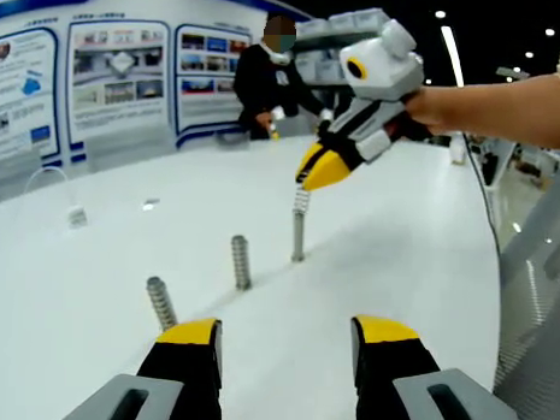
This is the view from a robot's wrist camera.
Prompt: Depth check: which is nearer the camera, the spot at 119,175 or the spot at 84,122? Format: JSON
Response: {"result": "spot at 119,175"}

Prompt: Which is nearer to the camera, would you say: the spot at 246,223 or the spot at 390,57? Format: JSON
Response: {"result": "spot at 390,57"}

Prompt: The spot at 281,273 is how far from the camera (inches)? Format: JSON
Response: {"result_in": 10.8}

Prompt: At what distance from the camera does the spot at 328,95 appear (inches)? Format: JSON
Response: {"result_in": 122.6}

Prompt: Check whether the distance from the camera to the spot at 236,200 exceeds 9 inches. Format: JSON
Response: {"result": true}

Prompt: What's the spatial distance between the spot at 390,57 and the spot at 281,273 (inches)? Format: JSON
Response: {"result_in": 10.0}

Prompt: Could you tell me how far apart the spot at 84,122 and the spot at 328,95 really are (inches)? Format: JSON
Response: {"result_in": 111.9}

